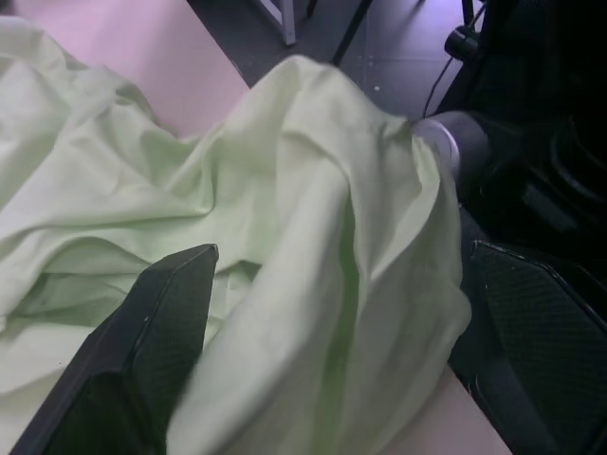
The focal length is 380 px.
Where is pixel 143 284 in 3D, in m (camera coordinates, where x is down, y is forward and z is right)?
(0.011, 0.070, -0.030)

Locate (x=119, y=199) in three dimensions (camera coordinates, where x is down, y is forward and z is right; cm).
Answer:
(-1.4, 18.5, -9.1)

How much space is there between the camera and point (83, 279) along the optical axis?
172mm

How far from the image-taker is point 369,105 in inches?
4.77

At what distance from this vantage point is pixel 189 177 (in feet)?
0.646

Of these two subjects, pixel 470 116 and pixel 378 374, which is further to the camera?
pixel 470 116

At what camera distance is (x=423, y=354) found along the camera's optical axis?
12.3cm

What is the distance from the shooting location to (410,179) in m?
0.120

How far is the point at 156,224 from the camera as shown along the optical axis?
185mm

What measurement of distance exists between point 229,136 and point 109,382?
135 millimetres

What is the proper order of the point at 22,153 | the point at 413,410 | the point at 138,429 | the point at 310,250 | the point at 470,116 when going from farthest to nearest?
the point at 470,116 > the point at 22,153 > the point at 413,410 > the point at 310,250 > the point at 138,429

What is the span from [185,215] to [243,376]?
0.439 feet

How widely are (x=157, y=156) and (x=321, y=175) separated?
141 millimetres

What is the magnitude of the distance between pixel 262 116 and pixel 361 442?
5.15 inches

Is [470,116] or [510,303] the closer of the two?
[510,303]

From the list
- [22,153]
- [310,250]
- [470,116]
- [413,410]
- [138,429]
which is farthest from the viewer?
[470,116]

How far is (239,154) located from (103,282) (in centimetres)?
8.7

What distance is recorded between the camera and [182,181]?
0.196m

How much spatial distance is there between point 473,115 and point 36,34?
370 millimetres

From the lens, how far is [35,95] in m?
0.225

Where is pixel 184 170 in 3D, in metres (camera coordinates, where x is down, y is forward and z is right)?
(-0.031, 0.198, -0.063)

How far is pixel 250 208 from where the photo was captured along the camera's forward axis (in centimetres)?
18.5
